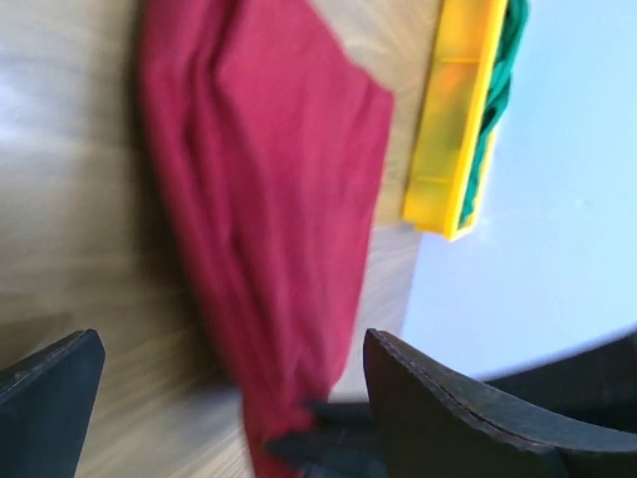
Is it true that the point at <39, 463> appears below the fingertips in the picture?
yes
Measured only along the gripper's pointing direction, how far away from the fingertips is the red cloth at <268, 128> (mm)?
99 mm
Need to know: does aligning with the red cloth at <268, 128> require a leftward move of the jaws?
no
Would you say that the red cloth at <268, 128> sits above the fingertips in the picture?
yes
